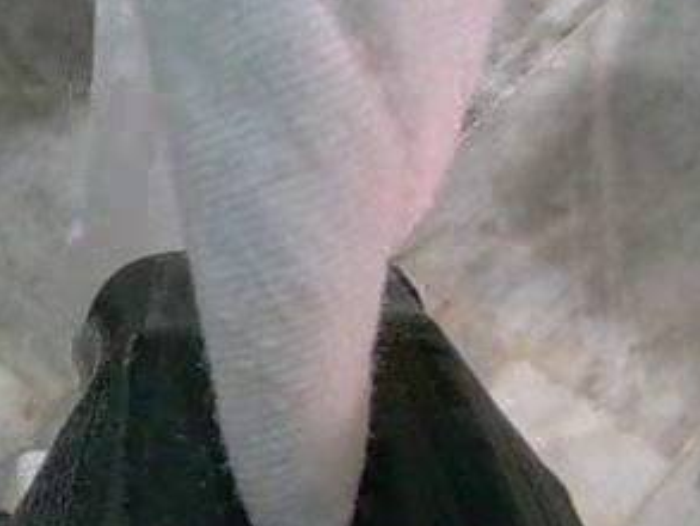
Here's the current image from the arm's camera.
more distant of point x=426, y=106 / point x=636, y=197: point x=636, y=197
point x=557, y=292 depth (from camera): 0.802 meters
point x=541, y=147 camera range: 0.826 meters
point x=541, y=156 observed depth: 0.824 meters
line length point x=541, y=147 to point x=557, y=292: 0.122 meters
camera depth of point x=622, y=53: 0.857 meters
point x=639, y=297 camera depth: 0.814 meters
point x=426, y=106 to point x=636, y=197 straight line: 0.805 meters
